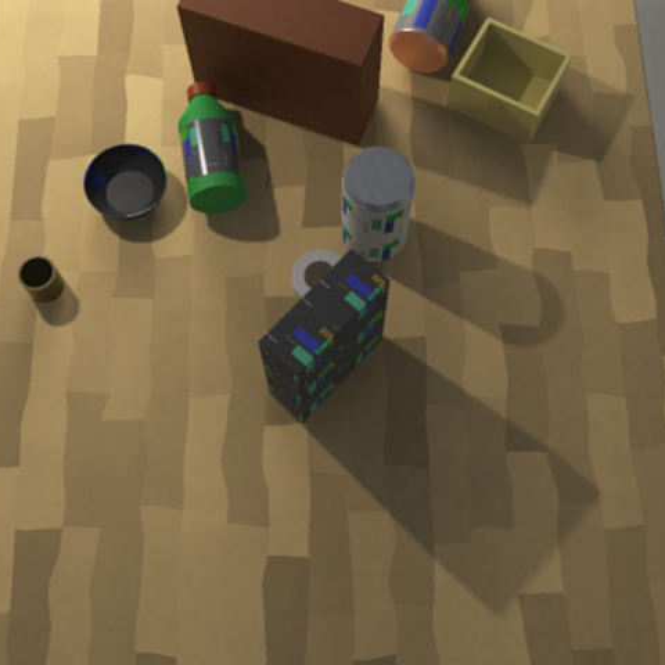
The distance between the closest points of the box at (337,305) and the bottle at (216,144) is 0.153 meters.
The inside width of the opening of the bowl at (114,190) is 0.083 meters.
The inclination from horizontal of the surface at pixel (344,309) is 0°.
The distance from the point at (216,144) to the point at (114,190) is 0.126 meters.
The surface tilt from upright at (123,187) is 90°.
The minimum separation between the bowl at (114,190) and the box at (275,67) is 0.094 meters.
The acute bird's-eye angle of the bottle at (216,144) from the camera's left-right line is 80°.
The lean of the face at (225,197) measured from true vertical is 0°.
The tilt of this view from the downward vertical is 20°.
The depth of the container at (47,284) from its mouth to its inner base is 0.031 meters.
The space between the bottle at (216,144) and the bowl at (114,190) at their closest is 0.018 meters.
